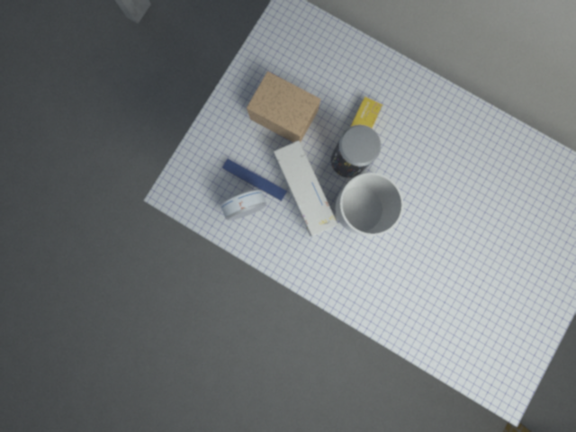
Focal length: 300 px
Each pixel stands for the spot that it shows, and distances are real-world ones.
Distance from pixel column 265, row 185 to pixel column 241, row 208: 3.8 inches
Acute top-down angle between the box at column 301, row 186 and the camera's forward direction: 25°
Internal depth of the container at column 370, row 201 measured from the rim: 3.6 inches
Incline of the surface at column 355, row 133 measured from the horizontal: 0°
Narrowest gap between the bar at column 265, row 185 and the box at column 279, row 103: 3.8 inches
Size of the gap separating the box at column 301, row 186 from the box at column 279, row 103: 0.3 inches
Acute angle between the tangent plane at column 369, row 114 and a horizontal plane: 0°
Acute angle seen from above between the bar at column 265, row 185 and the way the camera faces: 61°
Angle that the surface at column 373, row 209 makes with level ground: 0°
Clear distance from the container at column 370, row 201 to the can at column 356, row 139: 0.5 inches
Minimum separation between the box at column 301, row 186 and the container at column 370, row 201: 0.3 inches
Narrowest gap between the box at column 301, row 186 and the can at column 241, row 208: 2.0 inches
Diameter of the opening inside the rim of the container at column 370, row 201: 4.2 inches
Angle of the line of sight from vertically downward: 4°
